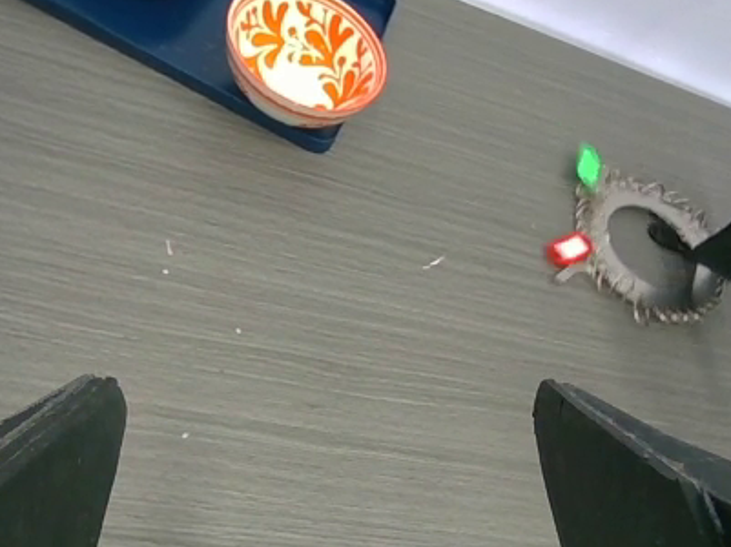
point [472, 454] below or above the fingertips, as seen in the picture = below
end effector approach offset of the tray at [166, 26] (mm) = 406
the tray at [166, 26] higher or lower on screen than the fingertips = higher
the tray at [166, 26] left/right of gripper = left
